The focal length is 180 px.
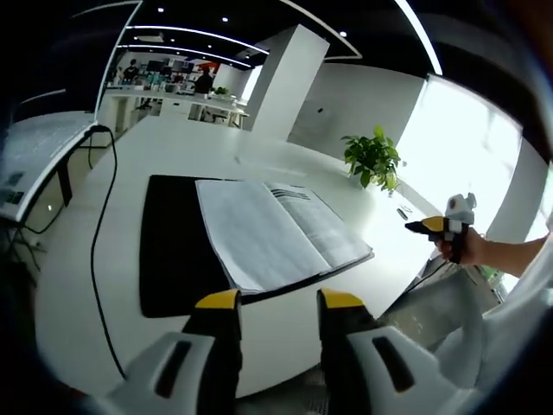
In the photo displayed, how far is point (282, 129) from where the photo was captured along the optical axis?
9.882ft

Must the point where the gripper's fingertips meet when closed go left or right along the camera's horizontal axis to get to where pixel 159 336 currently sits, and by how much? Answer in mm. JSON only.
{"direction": "left", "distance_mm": 130}

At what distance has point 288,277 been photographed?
26.5cm

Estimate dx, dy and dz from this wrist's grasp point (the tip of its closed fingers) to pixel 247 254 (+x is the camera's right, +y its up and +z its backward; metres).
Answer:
(-0.053, -0.014, -0.160)

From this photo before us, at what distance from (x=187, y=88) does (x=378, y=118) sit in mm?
4420

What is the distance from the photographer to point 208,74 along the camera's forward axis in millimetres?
3345

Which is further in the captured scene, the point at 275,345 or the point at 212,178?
the point at 212,178

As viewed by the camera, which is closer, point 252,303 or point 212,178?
point 252,303

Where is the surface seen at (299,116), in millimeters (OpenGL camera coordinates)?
(437, 1967, -3553)

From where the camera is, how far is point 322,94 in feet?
10.78

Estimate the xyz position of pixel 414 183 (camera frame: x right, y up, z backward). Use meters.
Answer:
(1.870, 0.334, -1.997)

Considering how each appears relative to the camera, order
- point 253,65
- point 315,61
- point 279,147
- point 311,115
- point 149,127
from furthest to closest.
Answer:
1. point 253,65
2. point 311,115
3. point 315,61
4. point 279,147
5. point 149,127

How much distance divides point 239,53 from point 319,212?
717.0 cm

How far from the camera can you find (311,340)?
18.9 cm

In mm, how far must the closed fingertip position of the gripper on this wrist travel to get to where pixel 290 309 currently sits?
135

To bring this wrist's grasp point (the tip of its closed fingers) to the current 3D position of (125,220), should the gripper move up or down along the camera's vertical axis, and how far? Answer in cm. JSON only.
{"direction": "up", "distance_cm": 3.9}

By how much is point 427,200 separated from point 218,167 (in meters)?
2.50

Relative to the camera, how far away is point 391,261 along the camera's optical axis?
429 millimetres

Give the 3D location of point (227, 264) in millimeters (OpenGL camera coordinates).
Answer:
(-73, -82, -245)

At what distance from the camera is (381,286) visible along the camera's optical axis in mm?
324

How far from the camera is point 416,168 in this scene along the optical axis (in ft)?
6.46

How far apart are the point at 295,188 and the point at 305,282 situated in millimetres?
340

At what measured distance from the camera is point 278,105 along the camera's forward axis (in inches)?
105.39

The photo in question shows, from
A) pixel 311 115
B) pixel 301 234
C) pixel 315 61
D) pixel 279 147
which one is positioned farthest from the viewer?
pixel 311 115

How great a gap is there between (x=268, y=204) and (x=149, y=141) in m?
0.49

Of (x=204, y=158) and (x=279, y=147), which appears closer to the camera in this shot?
(x=204, y=158)

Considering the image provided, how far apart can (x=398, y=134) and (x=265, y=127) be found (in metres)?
2.15
